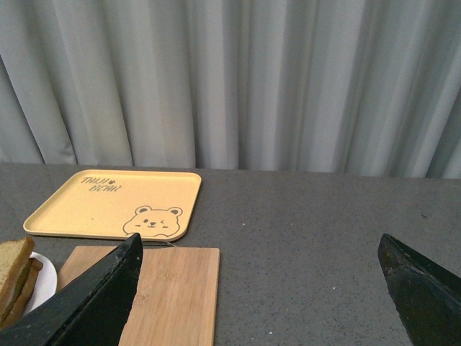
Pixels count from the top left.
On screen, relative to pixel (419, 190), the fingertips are lower.
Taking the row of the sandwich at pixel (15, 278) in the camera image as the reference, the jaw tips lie above it.
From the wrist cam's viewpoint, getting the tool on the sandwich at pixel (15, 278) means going down.
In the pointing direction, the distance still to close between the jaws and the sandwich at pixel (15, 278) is 167 mm.
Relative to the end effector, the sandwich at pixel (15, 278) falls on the left.
